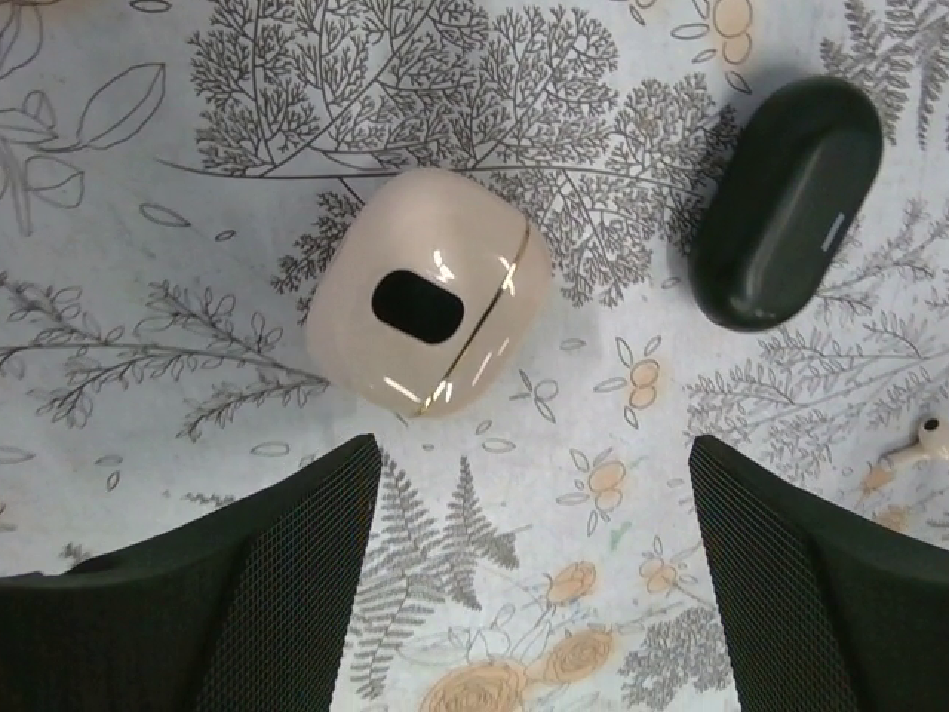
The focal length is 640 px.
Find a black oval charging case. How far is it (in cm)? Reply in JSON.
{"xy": [799, 177], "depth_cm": 15.2}
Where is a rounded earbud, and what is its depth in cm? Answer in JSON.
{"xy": [939, 445], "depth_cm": 25.1}
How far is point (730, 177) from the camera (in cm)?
16.0
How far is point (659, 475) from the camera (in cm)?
21.2
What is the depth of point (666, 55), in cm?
15.0
